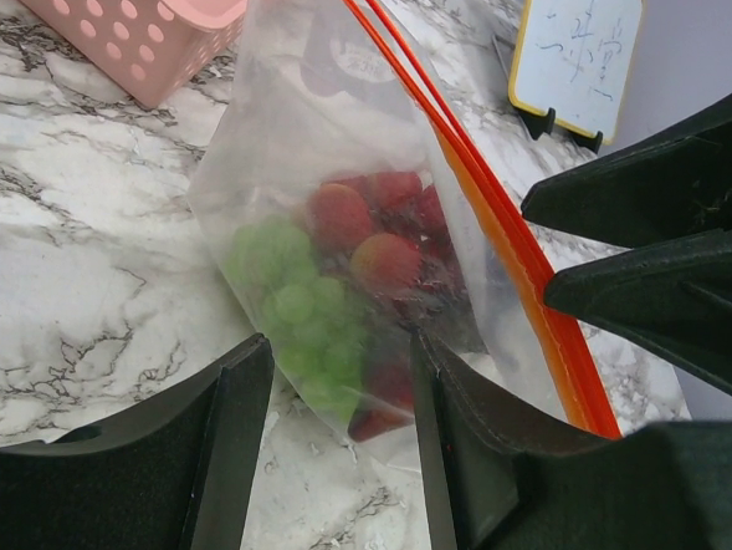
Is the distance from the camera to the surface at 525,311 smaller than the distance from the camera to the surface at 444,434? No.
What's the depth of the surface at 667,549 in this frame, in cm? 3.2 cm.
I want to know how far the surface at 717,5 is from the camera. Report lengths in cm. 68.5 cm.
As seen in the photo, which lies farther from the camera: the surface at 185,321 or the surface at 215,475? The surface at 185,321.
